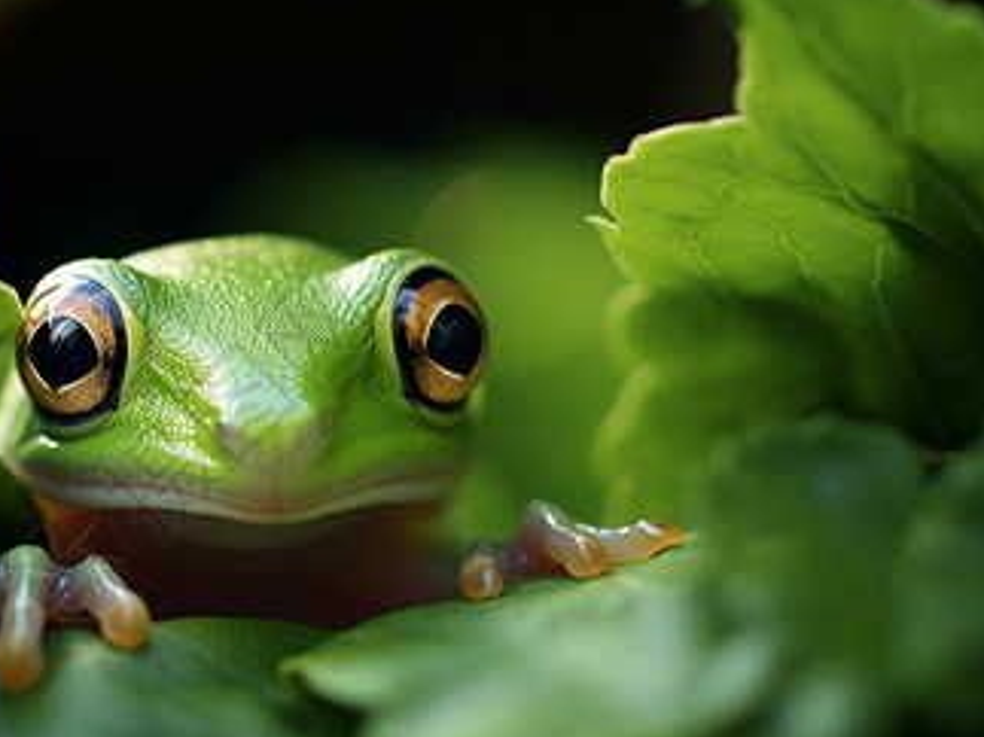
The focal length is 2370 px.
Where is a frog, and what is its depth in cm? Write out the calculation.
Pixel: (248, 449)
Endpoints: (10, 467), (674, 528)
Size in the image = √((674 - 10)² + (528 - 467)²) = 667 px
True size ≈ 3.7 cm
Distance from the camera = focal length × true size / size in the image = 2370 × 3.7 / 667 = 13.1 cm
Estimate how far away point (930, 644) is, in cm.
8.6
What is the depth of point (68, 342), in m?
0.129
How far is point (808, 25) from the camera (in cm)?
10.3
